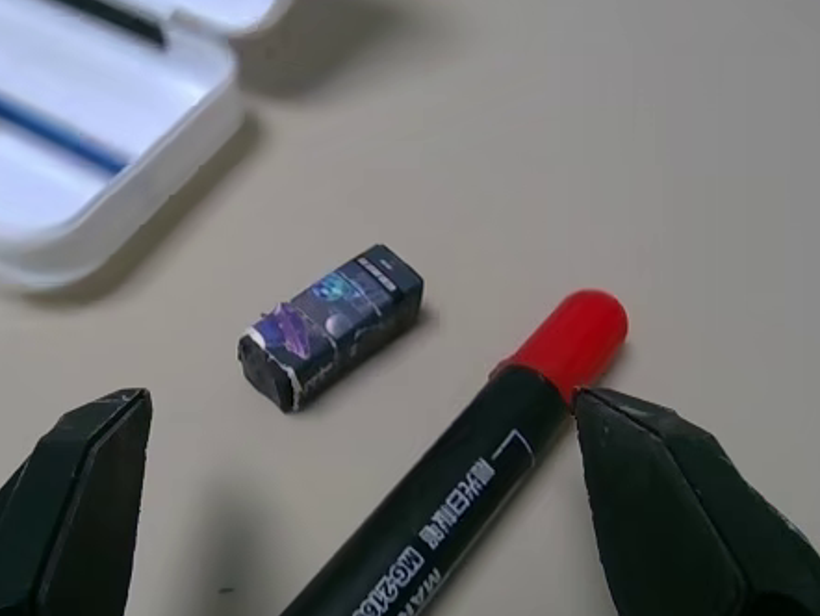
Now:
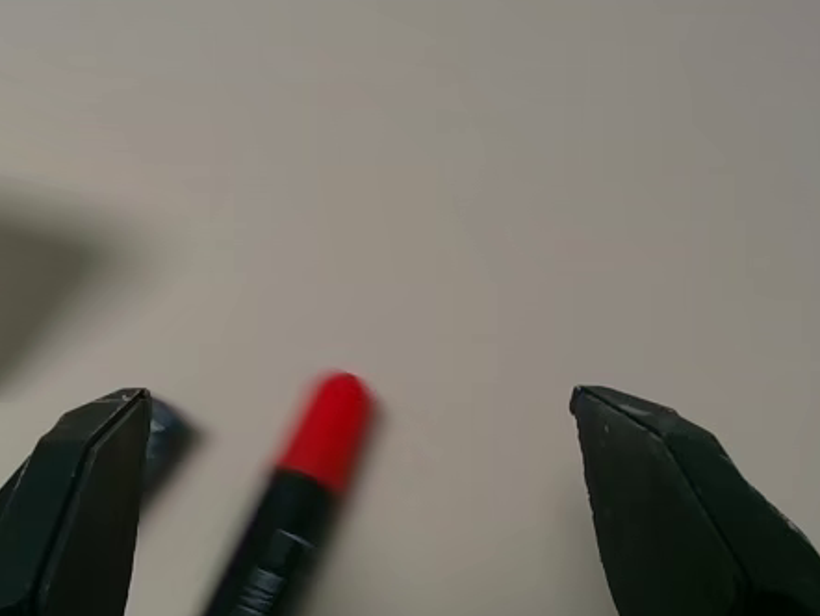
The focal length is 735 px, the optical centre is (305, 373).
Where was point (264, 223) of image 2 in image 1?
[536, 120]
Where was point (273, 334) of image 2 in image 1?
[526, 233]
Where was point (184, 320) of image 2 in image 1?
[434, 195]
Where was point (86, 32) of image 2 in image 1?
out of view
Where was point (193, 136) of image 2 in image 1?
[477, 15]
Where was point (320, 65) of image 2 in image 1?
out of view
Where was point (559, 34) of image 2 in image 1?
out of view
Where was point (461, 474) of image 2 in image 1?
hidden
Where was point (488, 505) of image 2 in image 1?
hidden
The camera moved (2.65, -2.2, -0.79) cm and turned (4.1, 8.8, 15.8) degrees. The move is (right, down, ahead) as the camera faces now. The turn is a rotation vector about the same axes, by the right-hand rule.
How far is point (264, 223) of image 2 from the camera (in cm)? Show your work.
In image 1: (536, 120)
Lens distortion: small
With the camera's turn undone = (536, 120) rotated by (-4.1, -8.8, -15.8) degrees = (349, 148)
Disparity in x = 349 - 264 = 85 px
Pixels from centre = 349 - 305 = 44 px
Depth = (focal length × move right - pixels from centre × move ahead) / disparity = (735 × 2.65 - 44 × (-0.79)) / 85 = (1947.75 - (-34.76)) / 85 = 1982.51 / 85 = 23.3 cm
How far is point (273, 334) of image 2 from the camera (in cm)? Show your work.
In image 1: (526, 233)
Lens distortion: small
With the camera's turn undone = (526, 233) rotated by (-4.1, -8.8, -15.8) degrees = (370, 252)
Disparity in x = 370 - 273 = 97 px
Pixels from centre = 370 - 305 = 65 px
Depth = (focal length × move right - pixels from centre × move ahead) / disparity = (735 × 2.65 - 65 × (-0.79)) / 97 = (1947.75 - (-51.35)) / 97 = 1999.1 / 97 = 20.6 cm
